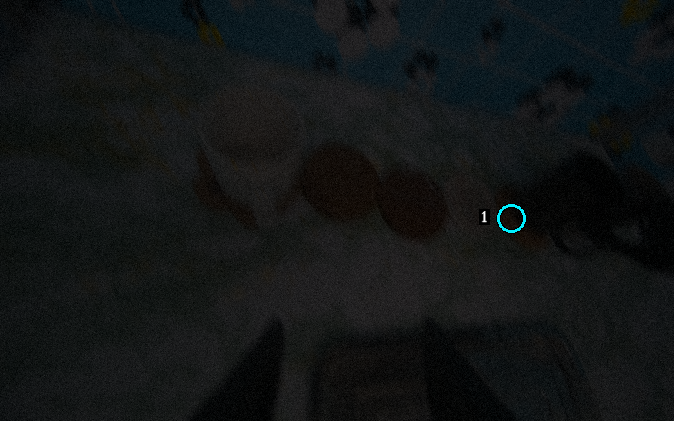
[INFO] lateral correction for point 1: Right.
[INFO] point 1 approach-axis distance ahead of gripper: 27 centimeters.
